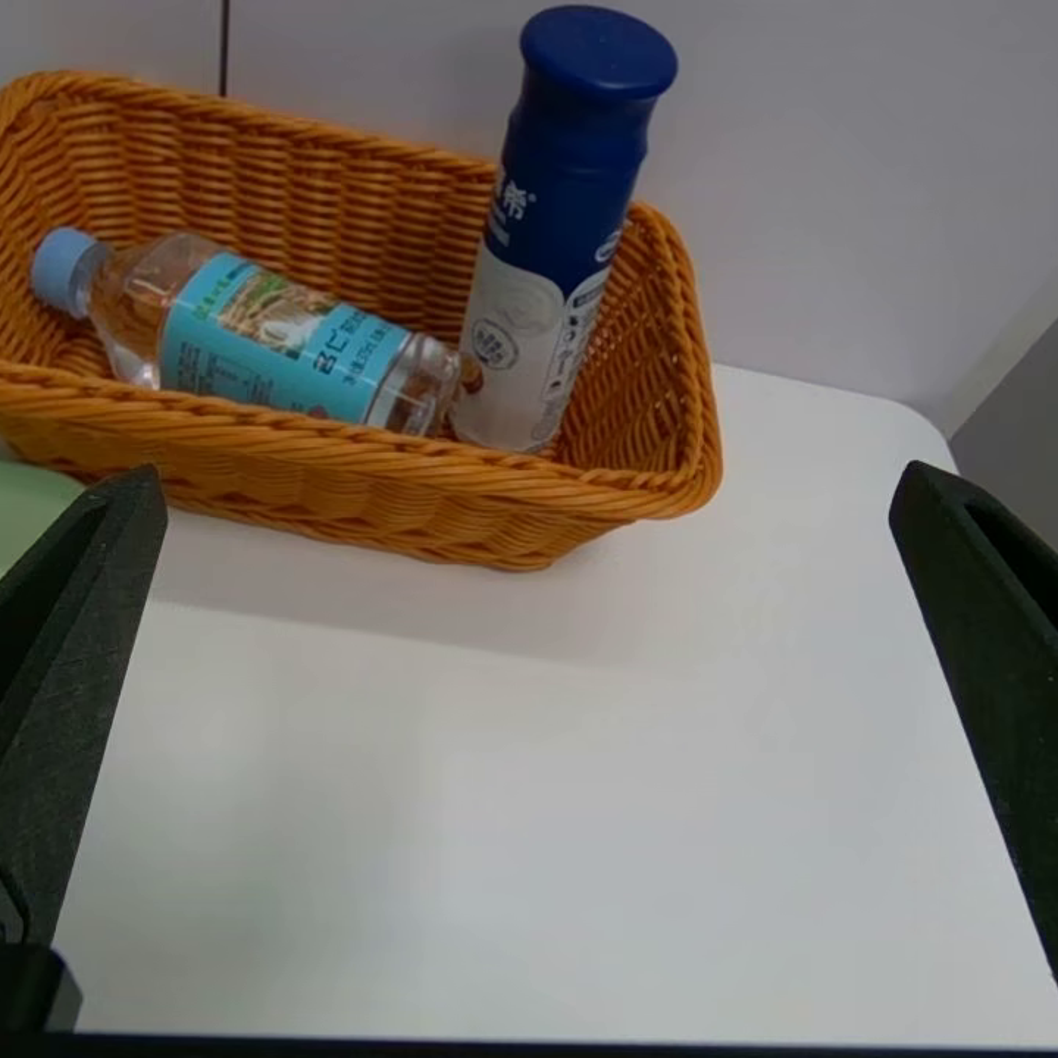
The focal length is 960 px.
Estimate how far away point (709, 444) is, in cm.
33.7
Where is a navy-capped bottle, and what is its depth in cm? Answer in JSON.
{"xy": [601, 60], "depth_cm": 28.3}
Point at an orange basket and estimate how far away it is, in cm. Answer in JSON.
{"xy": [112, 156], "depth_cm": 42.1}
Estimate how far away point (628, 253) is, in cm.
43.0
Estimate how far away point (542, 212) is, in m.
0.314
